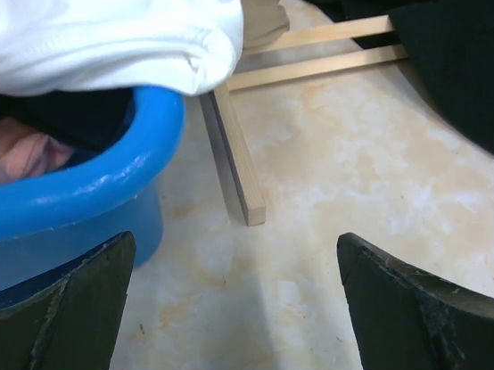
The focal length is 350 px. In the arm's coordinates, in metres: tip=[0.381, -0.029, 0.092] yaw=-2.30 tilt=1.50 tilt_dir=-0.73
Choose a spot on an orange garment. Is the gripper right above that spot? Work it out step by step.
Orange garment: at (4, 152)
Going straight down, the gripper lands at: (245, 303)
Offset right in the picture ~ -0.122 m
Offset up in the picture ~ 0.053 m
Picture right, in the arm's axes = (cos(yaw), sin(yaw)) = (cos(-2.30), sin(-2.30)) = (-0.666, -0.746)
Picture up, in the arm's axes = (-sin(yaw), cos(yaw)) = (0.746, -0.666)
Move = offset right * picture right + offset up * picture up = -0.122 * (-0.666, -0.746) + 0.053 * (0.746, -0.666) = (0.121, 0.056) m
New position = tip + move = (0.381, -0.029) + (0.121, 0.056) = (0.502, 0.027) m
Distance to move = sqrt(0.121**2 + 0.056**2) = 0.133 m
Lined up (within 0.02 m)? 0.133 >= 0.02, so no
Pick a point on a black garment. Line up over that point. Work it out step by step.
Black garment: at (454, 27)
Going straight down, the gripper lands at: (245, 303)
Offset right in the picture ~ 0.174 m
Offset up in the picture ~ 0.203 m
Picture right, in the arm's axes = (cos(yaw), sin(yaw)) = (cos(-2.30), sin(-2.30)) = (-0.666, -0.746)
Picture up, in the arm's axes = (-sin(yaw), cos(yaw)) = (0.746, -0.666)
Move = offset right * picture right + offset up * picture up = 0.174 * (-0.666, -0.746) + 0.203 * (0.746, -0.666) = (0.036, -0.265) m
New position = tip + move = (0.381, -0.029) + (0.036, -0.265) = (0.417, -0.294) m
Distance to move = sqrt(0.036**2 + (-0.265)**2) = 0.267 m
Lined up to begin with (within 0.02 m)? 0.267 >= 0.02, so no
